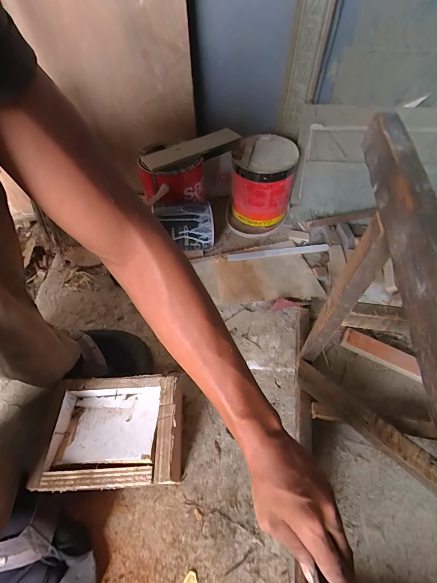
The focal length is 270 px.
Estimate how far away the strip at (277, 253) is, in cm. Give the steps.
Endpoints: (226, 258), (329, 247)
True span ≈ 23.8 cm
Span in the image = √((329 - 226)² + (258 - 247)²) = 104 px
Distance from the camera = focal length · true span / span in the image = 270 · 23.8 / 104 = 61.8 cm
